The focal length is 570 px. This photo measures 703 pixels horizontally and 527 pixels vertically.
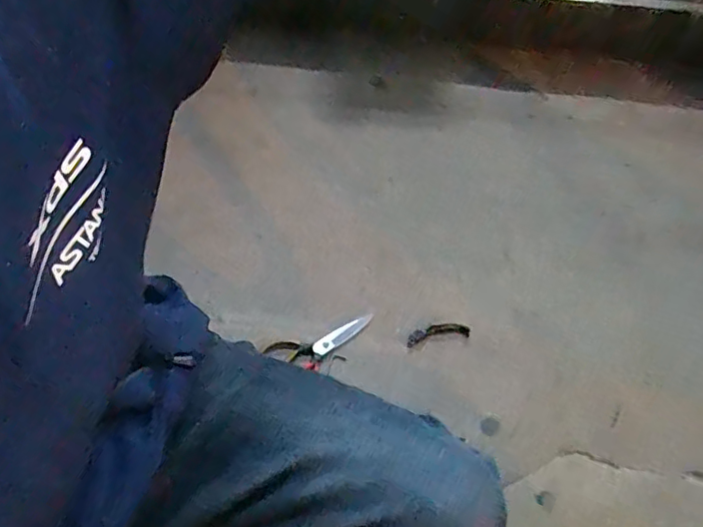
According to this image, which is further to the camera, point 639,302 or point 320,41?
point 320,41

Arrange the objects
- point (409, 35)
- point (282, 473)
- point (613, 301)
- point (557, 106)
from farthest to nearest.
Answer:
point (409, 35), point (557, 106), point (613, 301), point (282, 473)

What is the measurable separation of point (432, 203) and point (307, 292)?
34.3cm

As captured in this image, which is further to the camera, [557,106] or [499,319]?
[557,106]

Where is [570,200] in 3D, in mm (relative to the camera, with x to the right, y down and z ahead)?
(469, -136, 1264)

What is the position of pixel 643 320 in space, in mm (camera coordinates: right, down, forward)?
(546, 108, 1115)

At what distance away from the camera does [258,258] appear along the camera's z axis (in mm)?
1067

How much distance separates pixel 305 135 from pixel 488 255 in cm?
47.6

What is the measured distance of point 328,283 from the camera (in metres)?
1.061

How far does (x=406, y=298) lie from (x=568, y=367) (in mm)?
303

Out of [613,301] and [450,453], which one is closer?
[450,453]

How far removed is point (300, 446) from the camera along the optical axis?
43.0cm

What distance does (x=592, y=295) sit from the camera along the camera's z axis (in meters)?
1.143

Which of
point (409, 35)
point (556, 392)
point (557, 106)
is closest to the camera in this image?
point (556, 392)

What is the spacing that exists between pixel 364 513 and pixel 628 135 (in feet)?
4.098

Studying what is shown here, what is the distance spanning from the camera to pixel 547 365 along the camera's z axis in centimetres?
102.9

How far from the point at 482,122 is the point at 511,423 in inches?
27.90

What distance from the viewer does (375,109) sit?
1330mm

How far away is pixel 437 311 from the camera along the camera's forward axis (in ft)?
3.490

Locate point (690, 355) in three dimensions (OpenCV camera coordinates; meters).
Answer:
(0.602, 0.165, 1.065)

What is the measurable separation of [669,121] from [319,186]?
0.845 metres

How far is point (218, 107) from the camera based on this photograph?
1.307 m

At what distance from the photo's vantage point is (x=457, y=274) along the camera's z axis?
1.111 meters
